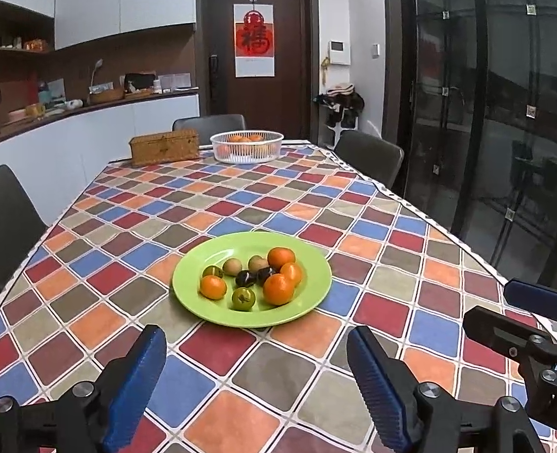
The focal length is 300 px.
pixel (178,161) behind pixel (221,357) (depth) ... 73.6 centimetres.
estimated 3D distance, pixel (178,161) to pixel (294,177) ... 45.0 centimetres.
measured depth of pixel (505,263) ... 119.7 centimetres.
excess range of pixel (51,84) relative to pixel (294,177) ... 82.0 centimetres.
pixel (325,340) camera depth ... 32.7 centimetres.
